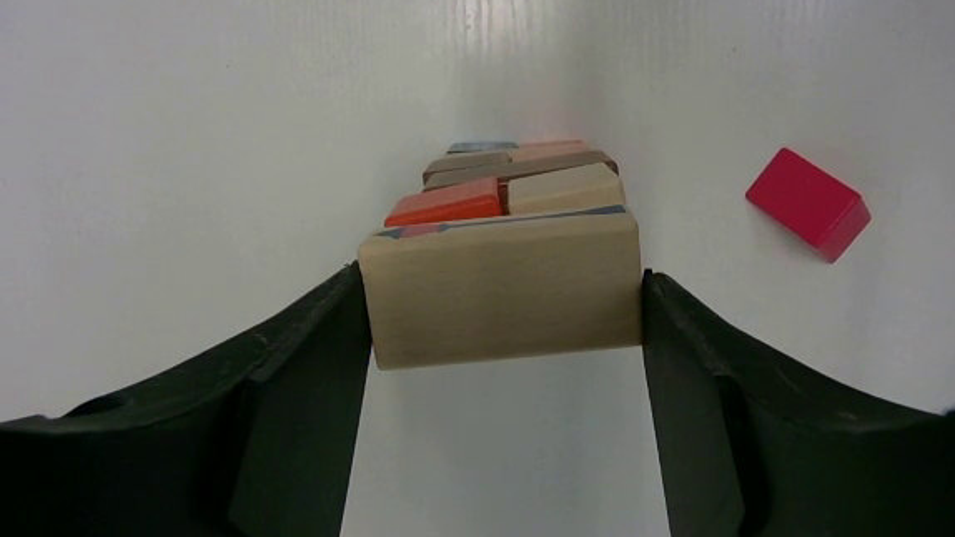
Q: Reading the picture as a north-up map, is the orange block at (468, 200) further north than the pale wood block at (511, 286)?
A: Yes
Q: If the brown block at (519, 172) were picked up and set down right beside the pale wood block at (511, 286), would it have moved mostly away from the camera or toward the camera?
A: Toward the camera
